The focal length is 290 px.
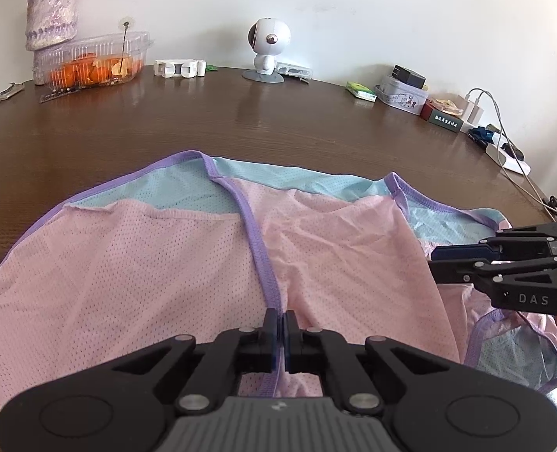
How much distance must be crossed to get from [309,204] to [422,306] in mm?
128

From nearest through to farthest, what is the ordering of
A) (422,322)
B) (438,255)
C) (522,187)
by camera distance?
(422,322), (438,255), (522,187)

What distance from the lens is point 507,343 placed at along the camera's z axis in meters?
0.182

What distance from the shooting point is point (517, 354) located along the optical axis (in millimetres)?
174

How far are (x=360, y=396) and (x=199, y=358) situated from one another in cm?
4.9

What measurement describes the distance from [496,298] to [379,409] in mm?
151

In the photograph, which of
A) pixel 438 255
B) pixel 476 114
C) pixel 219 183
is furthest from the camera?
pixel 476 114

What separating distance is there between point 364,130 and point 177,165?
0.305 metres

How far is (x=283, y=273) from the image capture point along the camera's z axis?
0.196 meters

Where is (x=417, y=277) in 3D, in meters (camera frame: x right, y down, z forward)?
(0.110, 0.040, 0.209)

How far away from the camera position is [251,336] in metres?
0.098

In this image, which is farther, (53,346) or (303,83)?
(303,83)

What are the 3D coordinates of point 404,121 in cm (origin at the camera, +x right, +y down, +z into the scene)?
(25.9, -22.1, 53.8)

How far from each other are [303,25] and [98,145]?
51.2 cm

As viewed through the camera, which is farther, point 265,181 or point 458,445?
point 265,181

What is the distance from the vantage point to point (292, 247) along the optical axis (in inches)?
8.45

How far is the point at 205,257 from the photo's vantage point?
0.194 metres

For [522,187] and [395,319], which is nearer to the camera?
[395,319]

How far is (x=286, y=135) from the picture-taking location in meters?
0.362

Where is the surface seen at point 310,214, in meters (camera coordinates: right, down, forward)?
(0.027, -0.010, 0.244)

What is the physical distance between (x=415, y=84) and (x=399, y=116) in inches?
4.57

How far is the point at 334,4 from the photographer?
50.2 cm

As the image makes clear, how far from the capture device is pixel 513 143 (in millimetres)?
722
